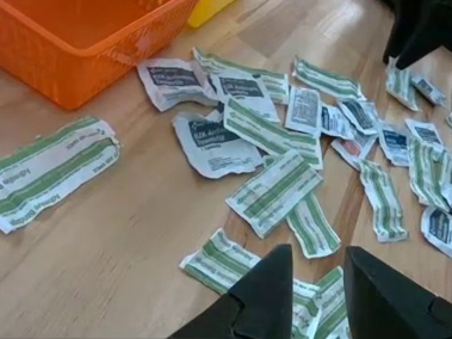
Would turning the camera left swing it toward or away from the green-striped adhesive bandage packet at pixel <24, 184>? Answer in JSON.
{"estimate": "toward"}
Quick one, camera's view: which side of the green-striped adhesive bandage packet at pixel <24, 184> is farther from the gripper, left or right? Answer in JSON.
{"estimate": "left"}
